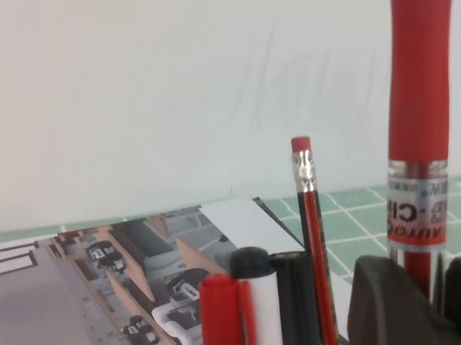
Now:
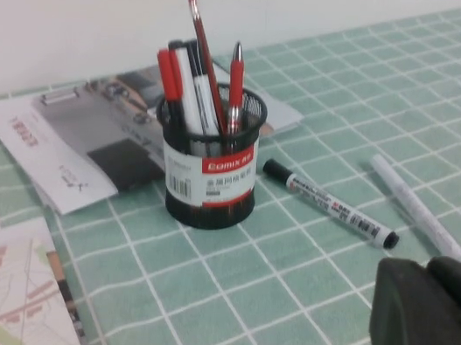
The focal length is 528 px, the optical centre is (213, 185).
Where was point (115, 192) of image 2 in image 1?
out of view
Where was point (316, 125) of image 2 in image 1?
out of view
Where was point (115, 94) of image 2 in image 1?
[100, 266]
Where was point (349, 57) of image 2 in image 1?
out of view
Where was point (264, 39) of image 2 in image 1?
[345, 183]
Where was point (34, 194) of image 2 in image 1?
out of view
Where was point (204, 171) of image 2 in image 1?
out of view
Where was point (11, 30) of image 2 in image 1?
out of view
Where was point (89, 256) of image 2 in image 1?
out of view
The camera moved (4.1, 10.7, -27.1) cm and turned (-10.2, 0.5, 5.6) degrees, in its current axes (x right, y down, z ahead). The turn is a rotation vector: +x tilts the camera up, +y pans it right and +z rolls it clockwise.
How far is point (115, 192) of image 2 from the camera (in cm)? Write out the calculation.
Same point in image 1: out of view, so can't triangulate
Depth by eye ≈ 48.1 cm
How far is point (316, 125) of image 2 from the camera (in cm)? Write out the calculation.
Same point in image 1: out of view, so can't triangulate
Depth by eye ≈ 60.2 cm
